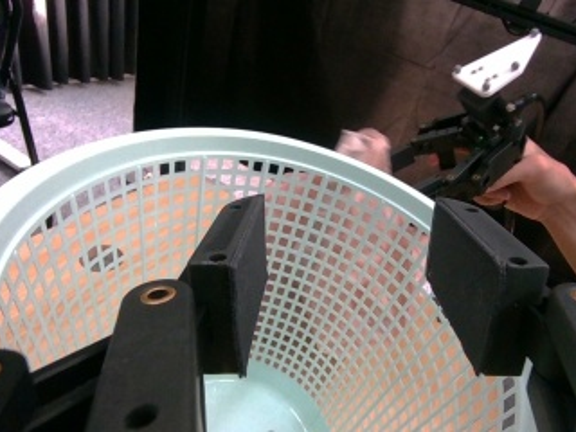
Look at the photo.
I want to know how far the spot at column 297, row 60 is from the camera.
135.2cm.
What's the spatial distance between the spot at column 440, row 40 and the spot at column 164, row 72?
97.6cm.
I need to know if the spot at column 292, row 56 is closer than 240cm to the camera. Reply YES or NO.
YES.
